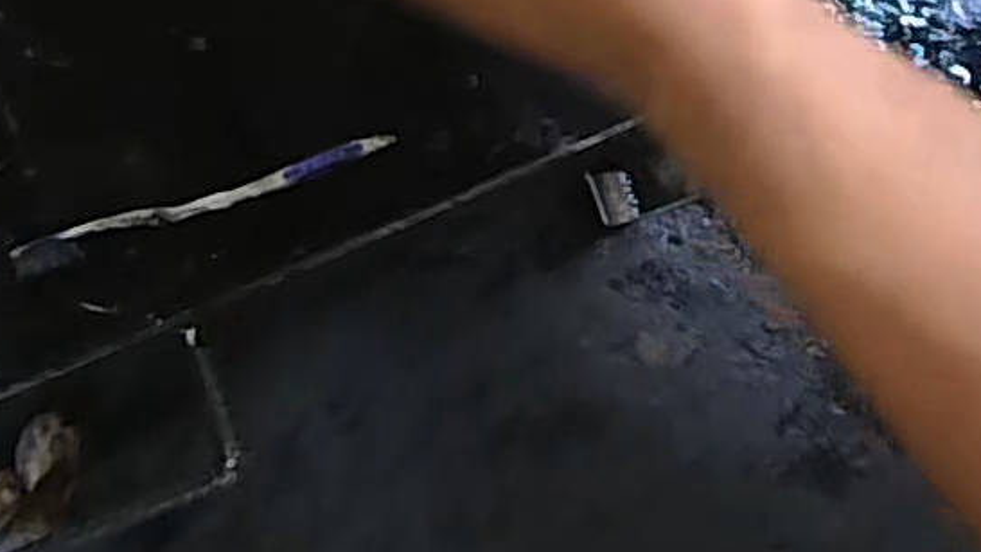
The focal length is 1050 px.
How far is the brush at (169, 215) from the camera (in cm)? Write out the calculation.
Edges: (12, 267), (393, 135)
Real span across the view ≈ 18.7 cm
Span in the image = √((393 − 12)² + (267 − 135)²) = 403 px
Distance from the camera = focal length × real span ÷ span in the image = 1050 × 18.7 ÷ 403 = 48.7 cm
